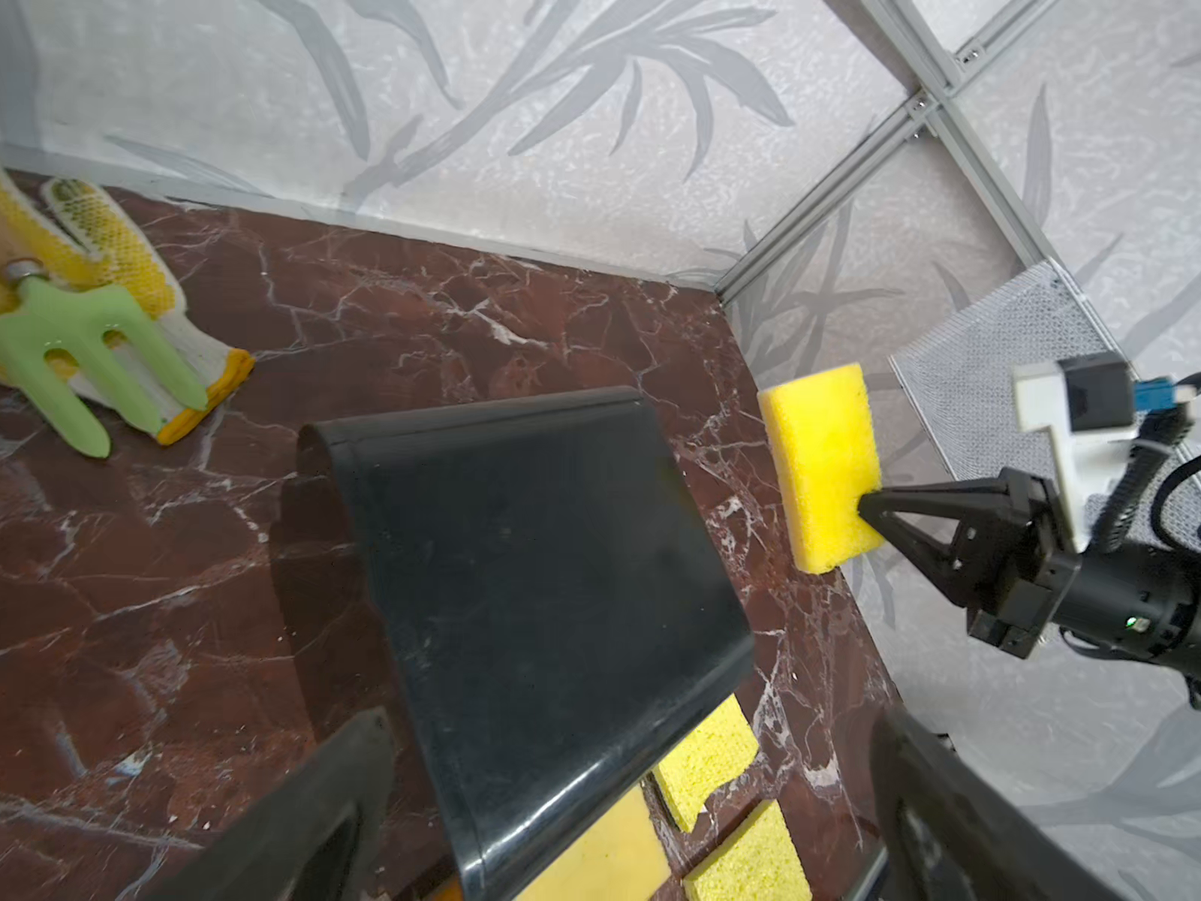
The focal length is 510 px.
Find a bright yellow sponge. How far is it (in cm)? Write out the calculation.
Location: (814, 411)
Opposite edges: (808, 376), (848, 558)
Size in the image = sqrt((848 - 808)**2 + (558 - 376)**2) = 186 px
Actual size ~ 11.5 cm
Distance = focal length * actual size / size in the image = 510 * 11.5 / 186 = 31.5 cm
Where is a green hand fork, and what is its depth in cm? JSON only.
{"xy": [63, 320], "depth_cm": 29.6}
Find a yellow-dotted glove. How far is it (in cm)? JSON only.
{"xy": [123, 260], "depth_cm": 33.2}
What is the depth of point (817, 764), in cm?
54.7
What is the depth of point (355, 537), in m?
0.187
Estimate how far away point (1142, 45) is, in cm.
53.4
